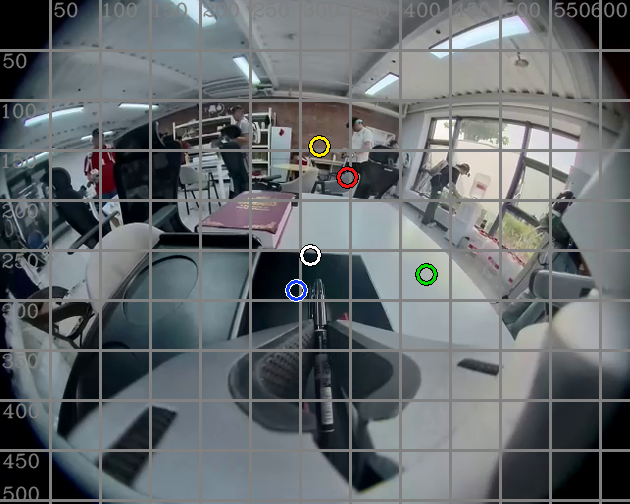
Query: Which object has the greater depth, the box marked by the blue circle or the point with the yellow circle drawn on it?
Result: The point with the yellow circle drawn on it
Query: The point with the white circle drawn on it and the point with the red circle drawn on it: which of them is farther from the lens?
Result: The point with the red circle drawn on it
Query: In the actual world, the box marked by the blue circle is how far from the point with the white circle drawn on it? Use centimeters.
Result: 5.6 cm
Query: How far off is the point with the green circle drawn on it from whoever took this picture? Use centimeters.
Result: 25.9 cm
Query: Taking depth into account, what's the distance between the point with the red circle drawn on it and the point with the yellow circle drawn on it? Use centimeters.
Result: 326.1 cm
